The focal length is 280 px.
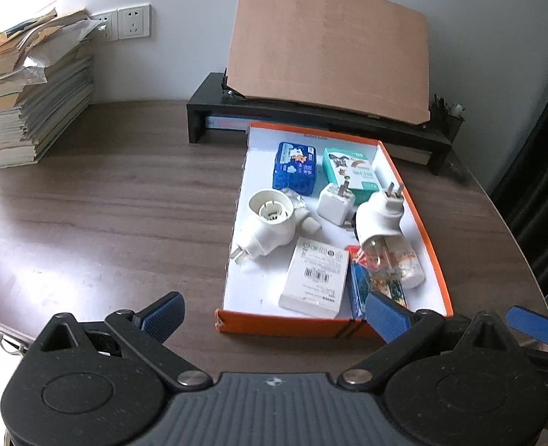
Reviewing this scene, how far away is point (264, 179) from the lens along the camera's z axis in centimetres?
41.2

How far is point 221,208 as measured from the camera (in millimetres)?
363

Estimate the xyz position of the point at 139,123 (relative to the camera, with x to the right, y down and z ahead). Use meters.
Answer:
(-0.276, -0.205, 0.507)

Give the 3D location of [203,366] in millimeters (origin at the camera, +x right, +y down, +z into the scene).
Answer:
(-64, 128, 223)

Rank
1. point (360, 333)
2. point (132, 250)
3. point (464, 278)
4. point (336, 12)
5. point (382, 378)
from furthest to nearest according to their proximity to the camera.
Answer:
point (336, 12), point (464, 278), point (132, 250), point (360, 333), point (382, 378)

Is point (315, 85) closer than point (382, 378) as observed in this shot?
No

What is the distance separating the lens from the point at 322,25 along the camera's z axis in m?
0.418

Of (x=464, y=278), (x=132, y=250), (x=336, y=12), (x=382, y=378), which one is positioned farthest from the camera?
(x=336, y=12)

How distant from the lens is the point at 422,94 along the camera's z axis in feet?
1.489

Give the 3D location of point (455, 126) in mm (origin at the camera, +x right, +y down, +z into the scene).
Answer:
(439, -238, 550)

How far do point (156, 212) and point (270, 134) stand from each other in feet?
0.734

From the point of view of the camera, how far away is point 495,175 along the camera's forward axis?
0.736 metres

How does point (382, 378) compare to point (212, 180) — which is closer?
point (382, 378)

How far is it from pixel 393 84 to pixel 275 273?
1.356ft

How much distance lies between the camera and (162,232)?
32.3 centimetres

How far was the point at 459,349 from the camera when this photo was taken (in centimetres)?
6.4

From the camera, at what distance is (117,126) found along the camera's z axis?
0.499 meters

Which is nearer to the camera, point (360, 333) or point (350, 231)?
point (360, 333)

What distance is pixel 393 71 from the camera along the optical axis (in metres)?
0.442

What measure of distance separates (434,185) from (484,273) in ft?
0.666

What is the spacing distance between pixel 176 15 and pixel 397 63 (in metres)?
0.475

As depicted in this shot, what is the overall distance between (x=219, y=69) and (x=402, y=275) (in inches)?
22.10

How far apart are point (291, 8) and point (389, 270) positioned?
47.4 cm
